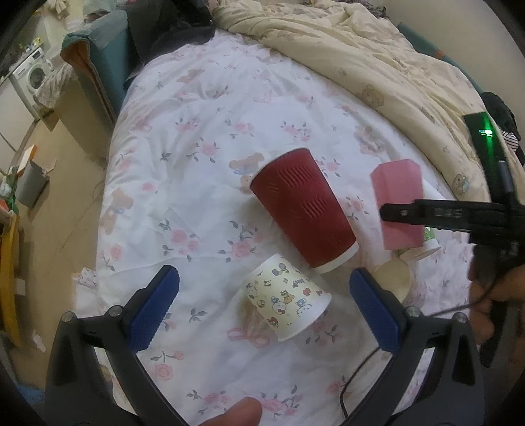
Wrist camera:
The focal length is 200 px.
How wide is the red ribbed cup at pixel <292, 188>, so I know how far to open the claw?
6.8 centimetres
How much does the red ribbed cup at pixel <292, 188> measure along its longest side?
12.6 centimetres
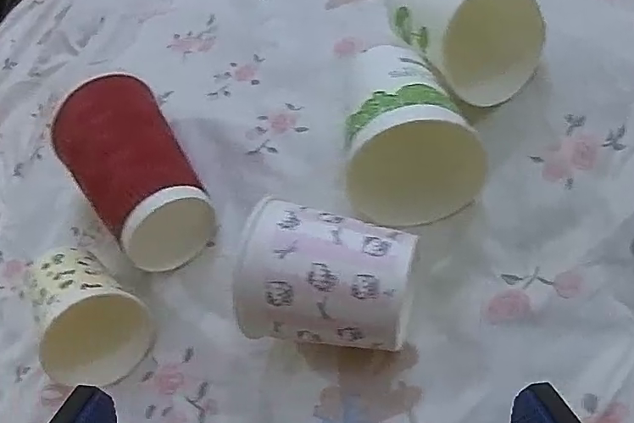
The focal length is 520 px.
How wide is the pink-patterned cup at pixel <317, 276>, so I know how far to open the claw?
7.5 centimetres
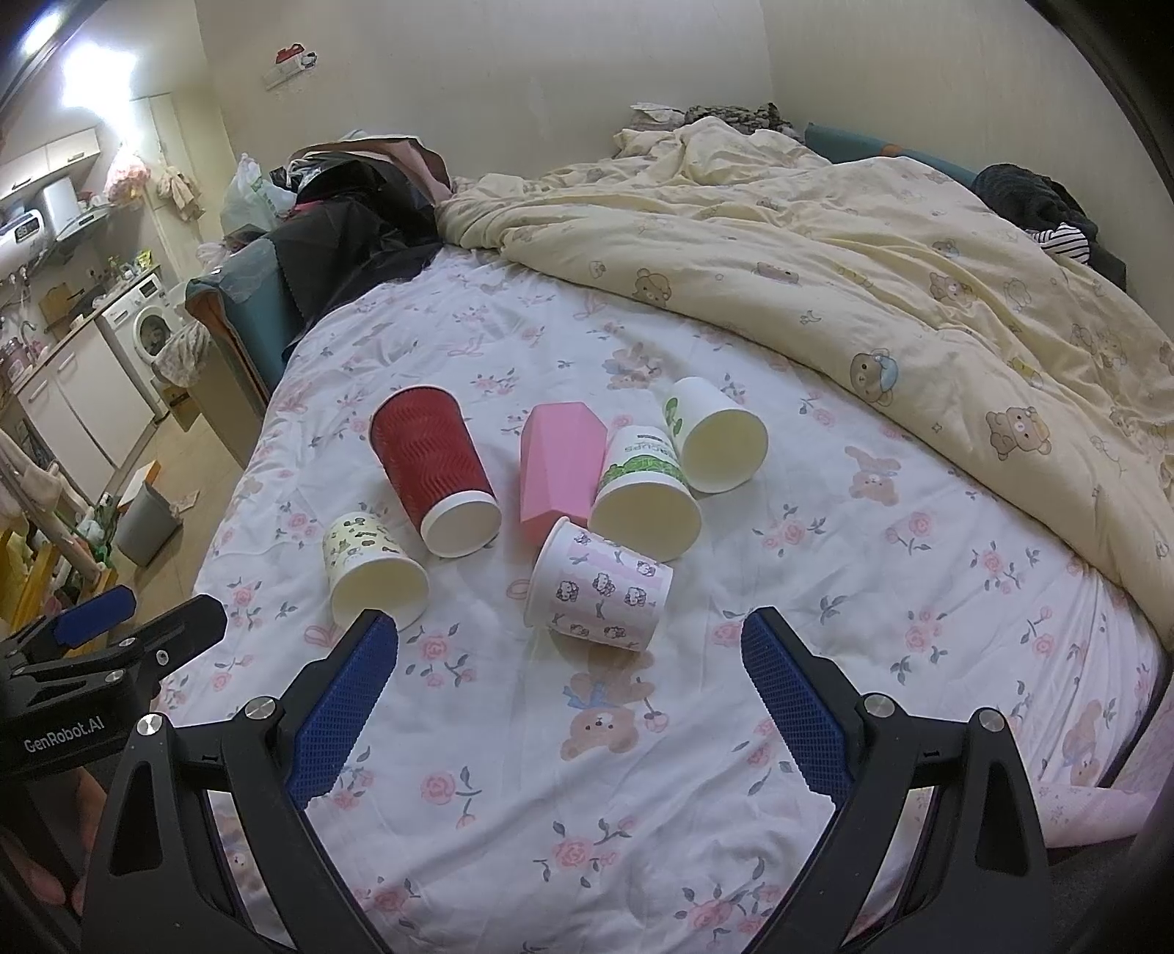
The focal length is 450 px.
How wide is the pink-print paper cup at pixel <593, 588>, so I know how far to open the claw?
7.3 centimetres
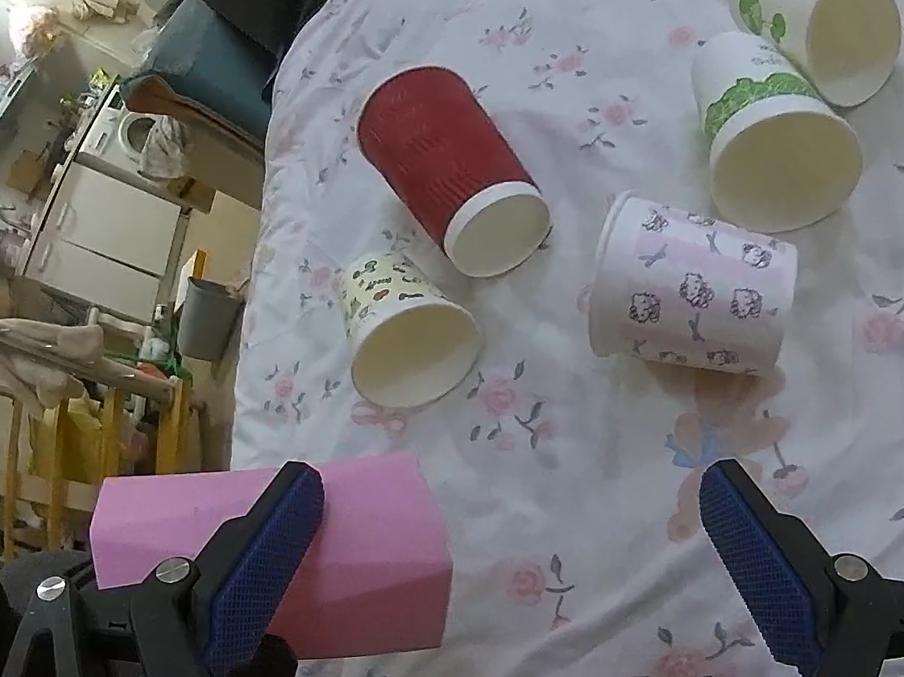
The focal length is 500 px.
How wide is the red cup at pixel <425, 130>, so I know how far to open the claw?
6.7 centimetres
